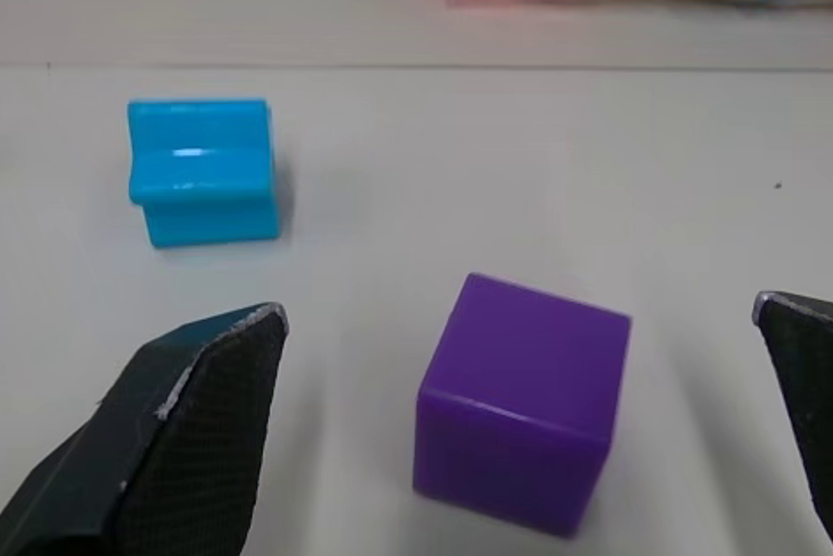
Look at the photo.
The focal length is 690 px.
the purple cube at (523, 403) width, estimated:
3 centimeters
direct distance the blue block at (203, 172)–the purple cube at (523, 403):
9 centimeters
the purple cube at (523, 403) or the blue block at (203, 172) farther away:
the blue block
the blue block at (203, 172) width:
3 centimeters
